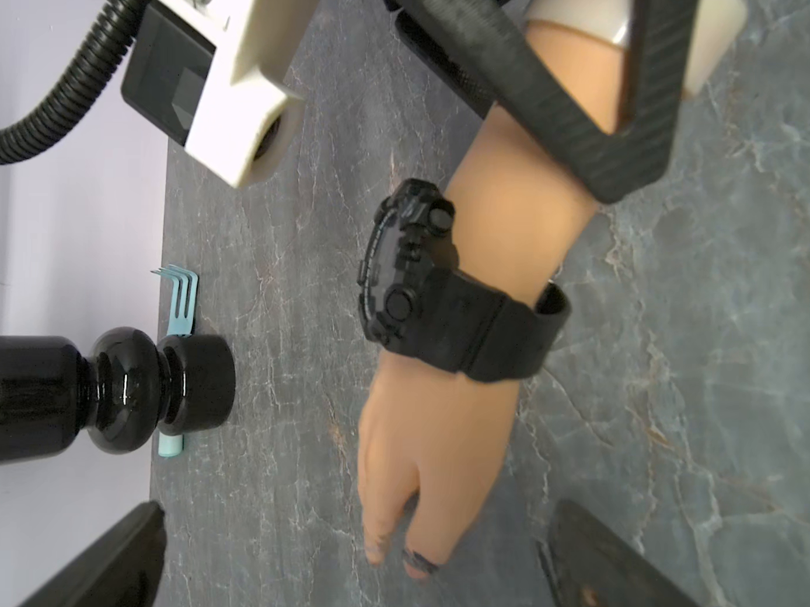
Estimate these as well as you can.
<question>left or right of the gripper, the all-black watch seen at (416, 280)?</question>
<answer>right</answer>
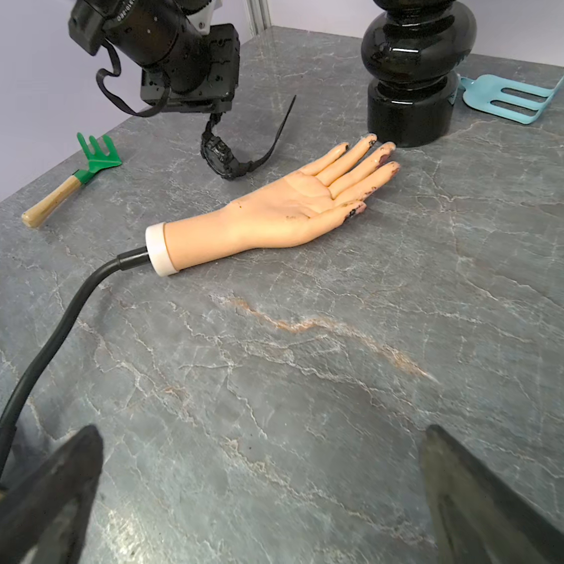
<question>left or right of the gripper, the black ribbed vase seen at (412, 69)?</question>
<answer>right</answer>
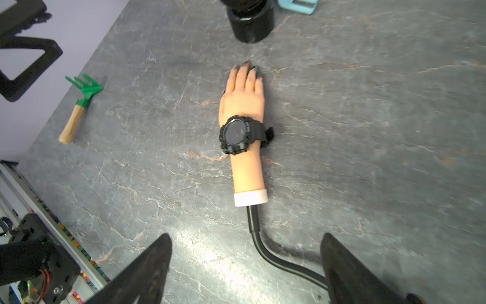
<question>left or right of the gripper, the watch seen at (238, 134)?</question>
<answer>left</answer>
